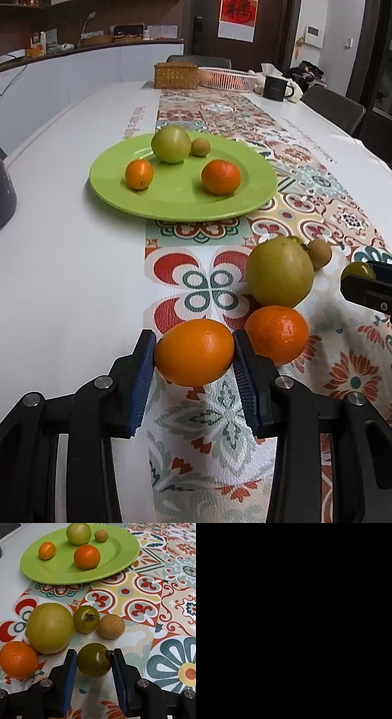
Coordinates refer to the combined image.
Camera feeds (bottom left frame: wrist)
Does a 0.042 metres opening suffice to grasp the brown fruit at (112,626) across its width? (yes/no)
yes
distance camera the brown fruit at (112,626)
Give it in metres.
0.153 metres
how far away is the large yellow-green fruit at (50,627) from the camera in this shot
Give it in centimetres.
13.7 centimetres
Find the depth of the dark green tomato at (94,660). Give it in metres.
0.111 metres
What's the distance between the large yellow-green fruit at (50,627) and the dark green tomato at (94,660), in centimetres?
5.2 centimetres
